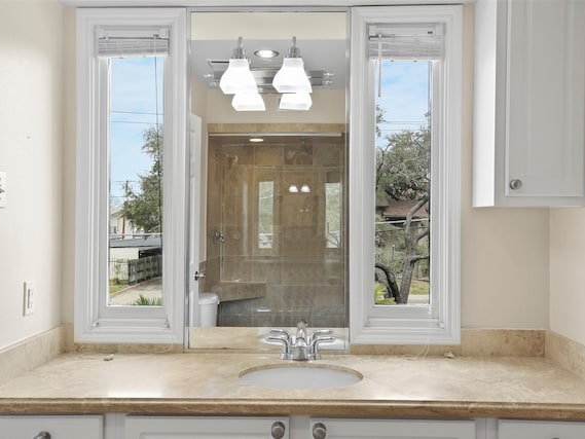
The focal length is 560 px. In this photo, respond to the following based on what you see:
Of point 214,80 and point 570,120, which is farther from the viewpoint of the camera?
point 214,80

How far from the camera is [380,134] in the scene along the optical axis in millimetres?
2201

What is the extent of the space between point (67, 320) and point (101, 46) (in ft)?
3.54

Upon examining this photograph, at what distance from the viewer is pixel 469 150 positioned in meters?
2.13

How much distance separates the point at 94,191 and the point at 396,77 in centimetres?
127

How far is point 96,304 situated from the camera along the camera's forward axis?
2210mm

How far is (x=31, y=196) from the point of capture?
6.30 feet

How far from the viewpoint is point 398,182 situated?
86.5 inches

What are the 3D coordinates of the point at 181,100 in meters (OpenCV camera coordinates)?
(-0.44, -0.47, 2.21)

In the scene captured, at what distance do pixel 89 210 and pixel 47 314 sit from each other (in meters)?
0.42

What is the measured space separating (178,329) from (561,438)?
4.48 feet

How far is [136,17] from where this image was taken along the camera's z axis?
7.19 ft

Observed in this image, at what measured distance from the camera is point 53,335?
6.81ft

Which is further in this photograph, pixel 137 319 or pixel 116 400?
pixel 137 319

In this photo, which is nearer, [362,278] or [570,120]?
[570,120]

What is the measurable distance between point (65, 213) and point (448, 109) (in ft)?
5.03

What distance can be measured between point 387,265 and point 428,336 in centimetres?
31

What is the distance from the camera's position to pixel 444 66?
2164 mm

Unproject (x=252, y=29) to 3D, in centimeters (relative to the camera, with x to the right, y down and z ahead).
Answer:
(-16, -76, 224)

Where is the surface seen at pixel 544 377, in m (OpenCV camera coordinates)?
(0.83, 0.52, 1.84)

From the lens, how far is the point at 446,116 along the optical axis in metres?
2.15
